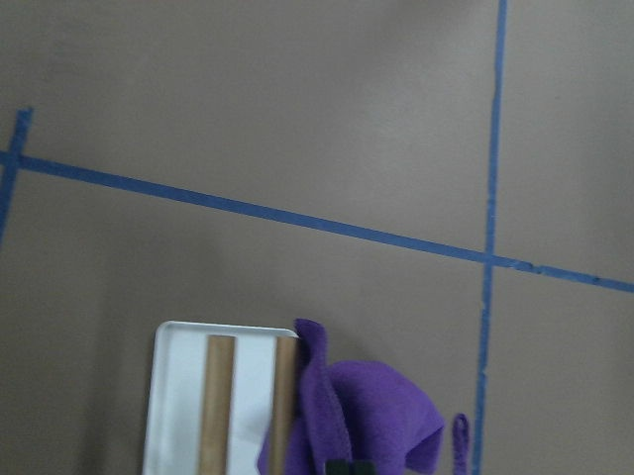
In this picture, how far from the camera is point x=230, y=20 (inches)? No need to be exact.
16in.

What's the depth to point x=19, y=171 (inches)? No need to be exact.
13in.

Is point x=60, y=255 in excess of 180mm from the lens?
Yes.

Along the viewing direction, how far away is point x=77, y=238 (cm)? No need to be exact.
34cm.

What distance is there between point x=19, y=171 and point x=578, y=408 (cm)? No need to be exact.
53cm.

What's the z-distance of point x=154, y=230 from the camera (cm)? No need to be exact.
36cm.

